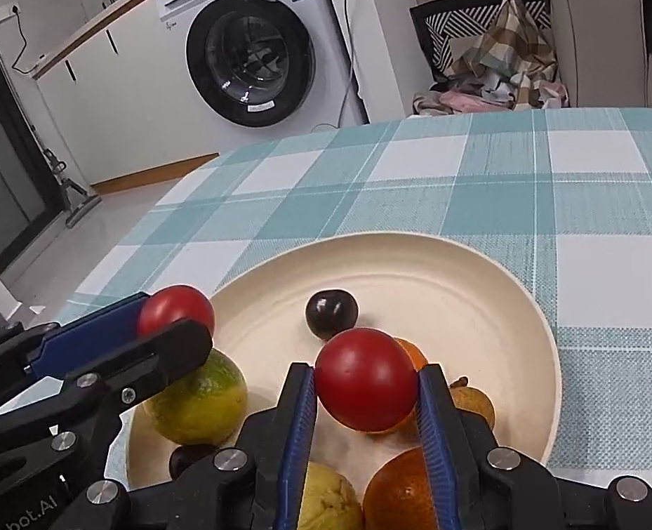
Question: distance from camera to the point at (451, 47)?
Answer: 150.3 centimetres.

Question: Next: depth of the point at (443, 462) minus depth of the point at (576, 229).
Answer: -15.0 centimetres.

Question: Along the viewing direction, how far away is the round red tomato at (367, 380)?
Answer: 11.0 centimetres.

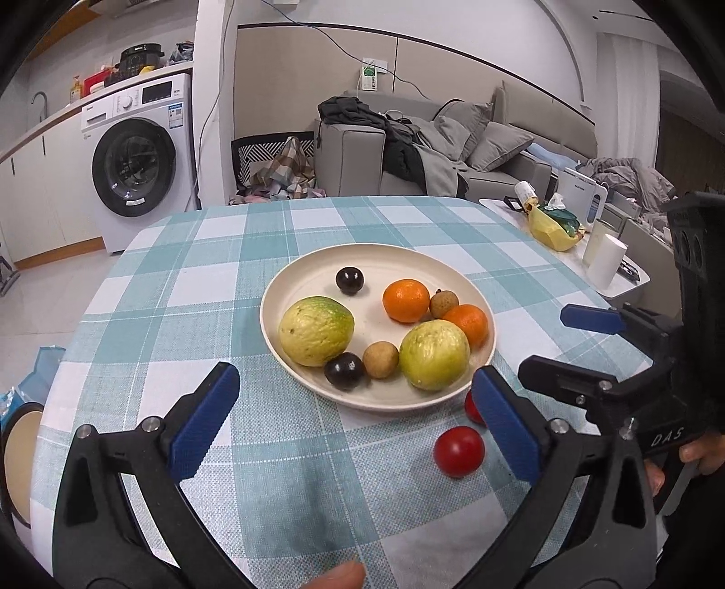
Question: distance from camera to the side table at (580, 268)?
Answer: 56.2 centimetres.

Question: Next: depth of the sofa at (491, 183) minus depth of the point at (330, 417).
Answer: 112.1 centimetres.

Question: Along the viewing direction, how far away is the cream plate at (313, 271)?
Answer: 28.1 centimetres.

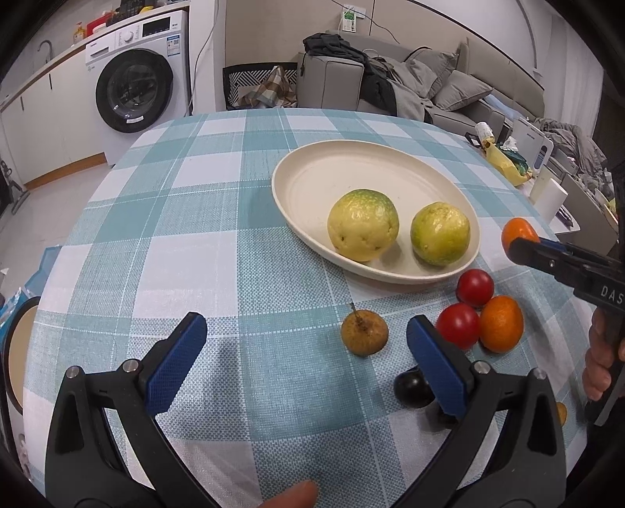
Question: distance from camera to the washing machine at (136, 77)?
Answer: 86.0 centimetres.

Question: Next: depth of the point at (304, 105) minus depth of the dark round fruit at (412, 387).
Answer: 119.2 centimetres.

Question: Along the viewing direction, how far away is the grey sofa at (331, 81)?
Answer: 89.1 centimetres.

